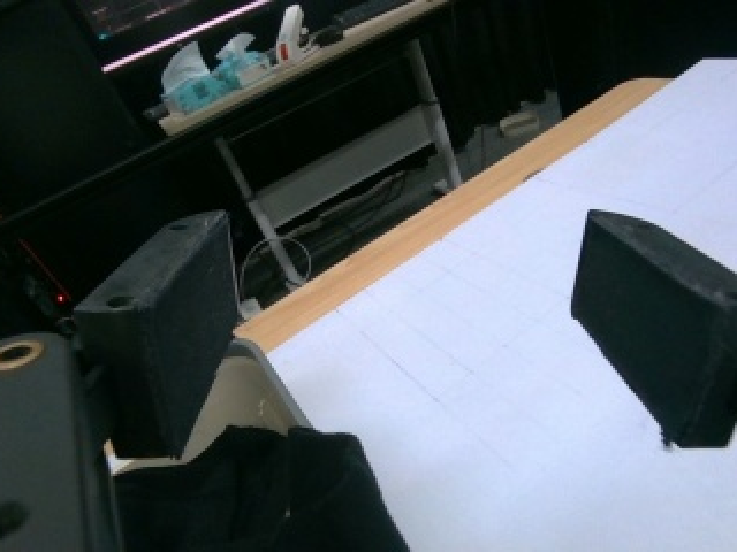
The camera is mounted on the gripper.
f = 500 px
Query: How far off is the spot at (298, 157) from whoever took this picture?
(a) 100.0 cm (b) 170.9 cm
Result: b
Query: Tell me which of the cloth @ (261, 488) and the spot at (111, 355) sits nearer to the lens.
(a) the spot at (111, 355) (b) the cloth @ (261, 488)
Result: a
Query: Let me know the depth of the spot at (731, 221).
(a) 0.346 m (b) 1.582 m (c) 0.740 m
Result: a
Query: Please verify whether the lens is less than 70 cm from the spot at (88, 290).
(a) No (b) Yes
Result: a
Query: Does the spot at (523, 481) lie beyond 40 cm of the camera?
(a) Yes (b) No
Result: b
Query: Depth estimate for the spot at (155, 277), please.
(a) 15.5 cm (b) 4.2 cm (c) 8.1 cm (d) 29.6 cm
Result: c
